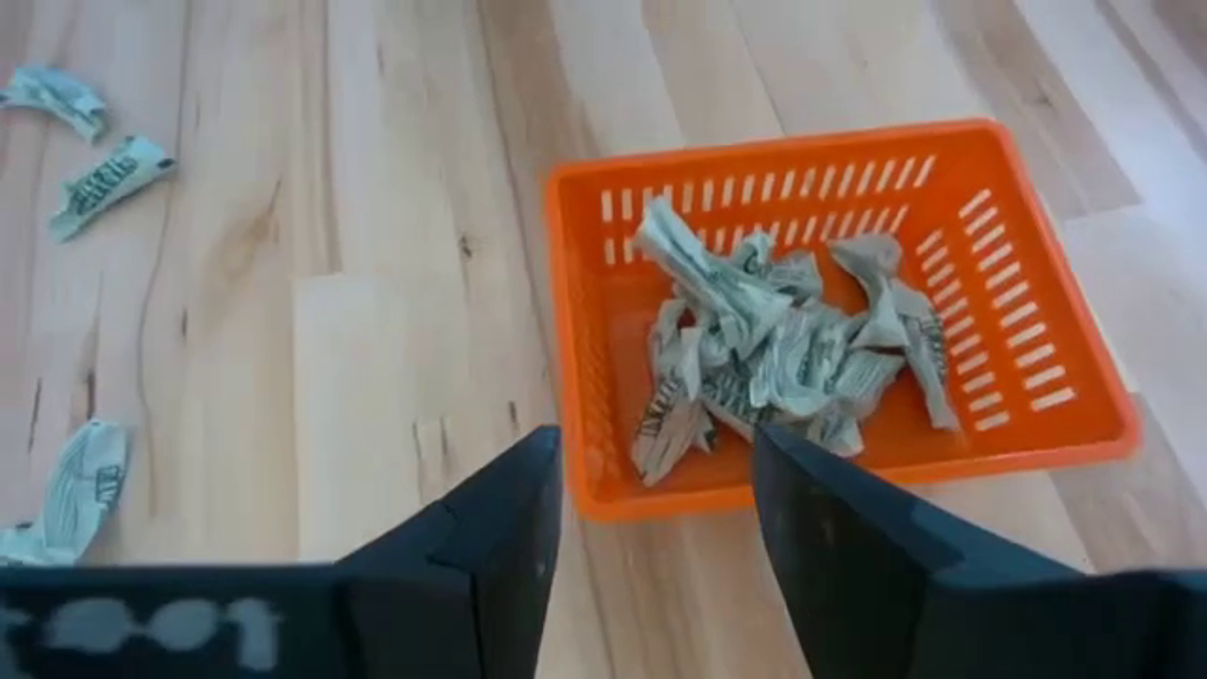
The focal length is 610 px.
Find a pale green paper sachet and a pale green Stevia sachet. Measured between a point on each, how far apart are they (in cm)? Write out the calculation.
Pale green paper sachet: pixel (48, 544), depth ≈ 20.4 cm
Pale green Stevia sachet: pixel (136, 163), depth ≈ 26.4 cm
Offset in the image plane ≈ 14.8 cm
Depth offset = 26.4 - 20.4 = 6.0 cm
Straight-line distance = √(offset in the image plane² + depth offset²) = √(14.8² + 6.0²) = 16.0 cm
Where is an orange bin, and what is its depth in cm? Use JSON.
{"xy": [925, 182], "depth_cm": 21.7}
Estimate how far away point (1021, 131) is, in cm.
26.8
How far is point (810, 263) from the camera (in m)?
0.234
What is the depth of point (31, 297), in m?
0.253
